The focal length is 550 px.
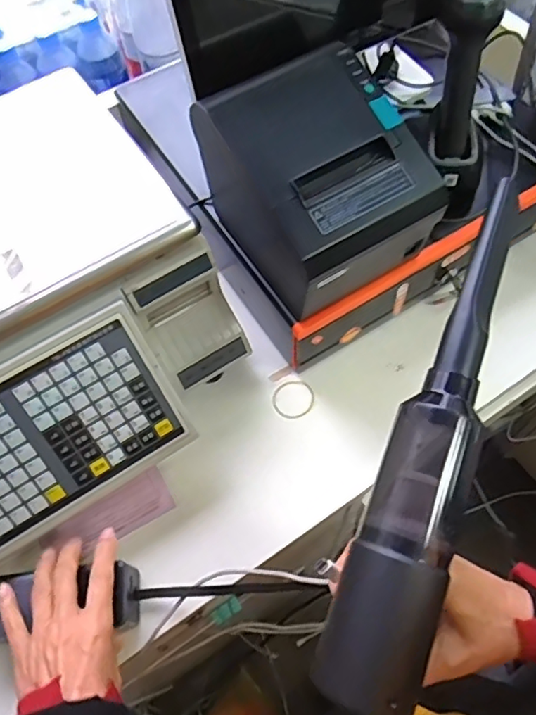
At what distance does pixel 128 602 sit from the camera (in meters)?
0.478

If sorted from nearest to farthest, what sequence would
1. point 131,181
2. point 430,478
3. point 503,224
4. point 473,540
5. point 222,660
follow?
point 430,478 < point 503,224 < point 131,181 < point 222,660 < point 473,540

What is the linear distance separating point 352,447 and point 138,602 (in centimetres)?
25.3

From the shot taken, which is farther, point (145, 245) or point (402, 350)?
point (402, 350)

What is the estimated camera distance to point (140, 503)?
0.548 m

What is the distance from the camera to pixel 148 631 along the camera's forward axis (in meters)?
0.499

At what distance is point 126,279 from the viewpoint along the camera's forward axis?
468mm

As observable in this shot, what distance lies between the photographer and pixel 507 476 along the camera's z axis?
1.319 metres

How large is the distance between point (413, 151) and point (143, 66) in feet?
2.047

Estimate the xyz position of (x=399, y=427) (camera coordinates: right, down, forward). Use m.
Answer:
(0.083, 0.044, 0.346)

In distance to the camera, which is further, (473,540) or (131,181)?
(473,540)

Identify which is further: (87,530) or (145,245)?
(87,530)

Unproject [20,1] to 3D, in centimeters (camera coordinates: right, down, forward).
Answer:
(-34.6, -49.9, 77.0)

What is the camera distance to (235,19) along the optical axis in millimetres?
1971

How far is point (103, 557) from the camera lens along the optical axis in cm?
46.0

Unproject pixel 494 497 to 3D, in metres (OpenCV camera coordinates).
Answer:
(0.542, 0.333, 1.313)

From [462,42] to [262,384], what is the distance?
1.237 feet

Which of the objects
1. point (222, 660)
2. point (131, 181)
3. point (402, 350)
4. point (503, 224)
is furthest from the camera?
point (222, 660)

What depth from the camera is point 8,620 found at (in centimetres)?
42.8

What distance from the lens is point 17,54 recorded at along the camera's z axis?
74.1cm

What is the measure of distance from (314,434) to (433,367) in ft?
0.831

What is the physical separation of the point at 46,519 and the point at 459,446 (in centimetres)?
35.1

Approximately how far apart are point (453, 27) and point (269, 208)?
0.781ft
